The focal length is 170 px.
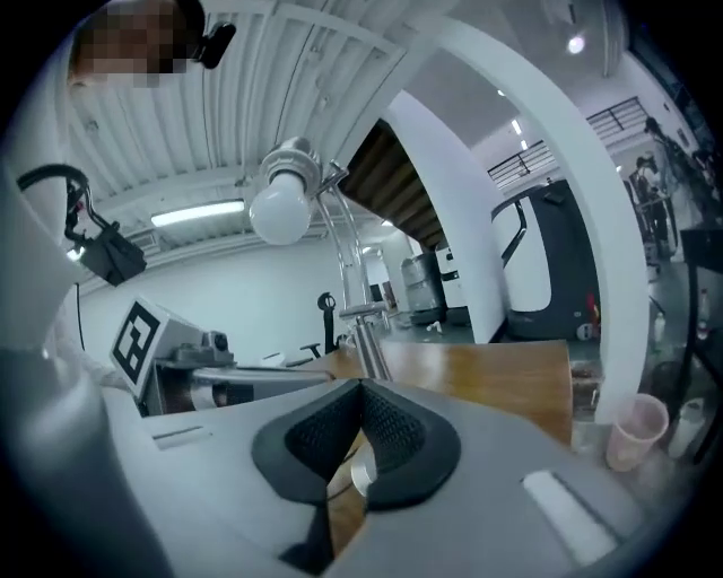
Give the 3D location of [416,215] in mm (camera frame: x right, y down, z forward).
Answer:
(899, -1284, 2635)

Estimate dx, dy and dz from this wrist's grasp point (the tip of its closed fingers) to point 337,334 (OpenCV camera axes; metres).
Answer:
(-0.498, 0.809, 3.221)

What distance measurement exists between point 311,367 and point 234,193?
8.166 ft

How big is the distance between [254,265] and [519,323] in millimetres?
3640

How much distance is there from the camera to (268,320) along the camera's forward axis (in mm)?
2719

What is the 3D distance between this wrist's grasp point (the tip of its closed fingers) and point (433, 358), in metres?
0.513

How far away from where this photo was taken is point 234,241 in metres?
2.399

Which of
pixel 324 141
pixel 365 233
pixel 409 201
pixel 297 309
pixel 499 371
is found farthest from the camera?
pixel 365 233

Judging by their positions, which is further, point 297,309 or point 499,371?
point 297,309

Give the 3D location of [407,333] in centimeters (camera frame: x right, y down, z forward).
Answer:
(65.7, 61.6, 241.7)

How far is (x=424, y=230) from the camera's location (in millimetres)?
2927

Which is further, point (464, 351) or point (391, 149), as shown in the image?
point (391, 149)

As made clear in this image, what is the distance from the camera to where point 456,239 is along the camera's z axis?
1.108m

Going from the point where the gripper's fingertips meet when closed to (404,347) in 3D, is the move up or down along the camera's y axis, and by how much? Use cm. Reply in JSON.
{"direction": "down", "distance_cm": 19.2}

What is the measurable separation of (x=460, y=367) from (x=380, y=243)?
3.987 m

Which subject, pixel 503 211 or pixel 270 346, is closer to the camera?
pixel 503 211

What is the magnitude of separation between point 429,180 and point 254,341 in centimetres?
320.6

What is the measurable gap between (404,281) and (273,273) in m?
2.338

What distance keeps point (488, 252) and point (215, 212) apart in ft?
9.988

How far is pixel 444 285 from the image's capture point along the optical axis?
1992 mm

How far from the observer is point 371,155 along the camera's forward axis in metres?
1.775

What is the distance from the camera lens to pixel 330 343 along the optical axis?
4.941 ft

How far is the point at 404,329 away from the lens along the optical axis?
2.666 m

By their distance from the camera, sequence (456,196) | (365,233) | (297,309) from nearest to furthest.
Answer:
1. (456,196)
2. (297,309)
3. (365,233)

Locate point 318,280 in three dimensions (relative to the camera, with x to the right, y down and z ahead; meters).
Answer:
(-0.891, -0.225, 3.343)

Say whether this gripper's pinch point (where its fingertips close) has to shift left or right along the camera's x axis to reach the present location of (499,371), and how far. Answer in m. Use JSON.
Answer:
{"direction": "right", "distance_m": 0.329}

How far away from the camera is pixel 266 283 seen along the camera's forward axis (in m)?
2.813
